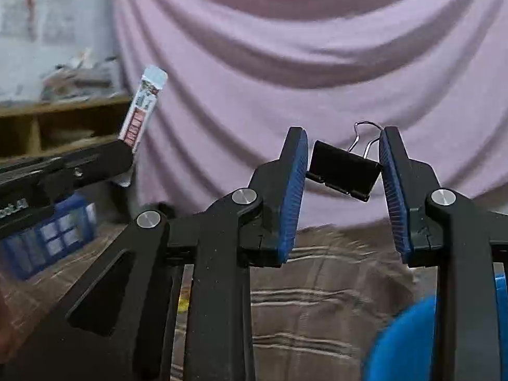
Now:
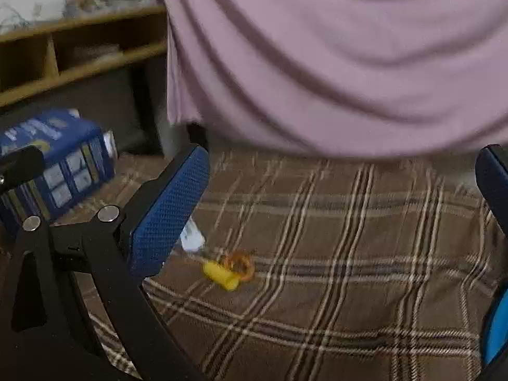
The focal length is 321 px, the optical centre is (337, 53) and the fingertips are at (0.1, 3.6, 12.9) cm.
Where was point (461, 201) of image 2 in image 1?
[349, 253]
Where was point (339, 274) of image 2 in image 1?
[255, 299]
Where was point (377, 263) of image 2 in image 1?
[280, 293]
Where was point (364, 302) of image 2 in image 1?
[270, 317]
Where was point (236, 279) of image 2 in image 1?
[186, 304]
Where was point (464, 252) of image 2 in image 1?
[346, 287]
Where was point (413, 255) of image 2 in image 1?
[304, 288]
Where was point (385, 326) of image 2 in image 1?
[281, 331]
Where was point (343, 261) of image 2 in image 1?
[258, 292]
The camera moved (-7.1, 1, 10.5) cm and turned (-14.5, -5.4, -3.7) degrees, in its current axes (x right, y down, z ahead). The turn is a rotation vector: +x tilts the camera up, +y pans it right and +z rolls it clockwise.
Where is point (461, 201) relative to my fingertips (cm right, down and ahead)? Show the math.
In image 1: (349, 253)
Lens distortion: too large to triangulate
Depth by eye ~ 23.6 cm
Right of the camera ~ 10.4 cm
Down from the camera ~ 12.5 cm
Offset = (right, down, depth) - fingertips = (10.4, 12.5, 23.6) - (0.1, 3.6, 12.9) = (10.3, 8.9, 10.7) cm
Between the fingers? no
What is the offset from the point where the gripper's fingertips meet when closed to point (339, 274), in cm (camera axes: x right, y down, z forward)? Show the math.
In image 1: (255, 299)
Lens distortion: too large to triangulate
Depth by eye ~ 19.2 cm
Right of the camera ~ 0.1 cm
Down from the camera ~ 15.9 cm
Offset = (right, down, depth) - fingertips = (0.1, 15.9, 19.2) - (0.1, 3.6, 12.9) = (0.0, 12.3, 6.3) cm
Between the fingers? no
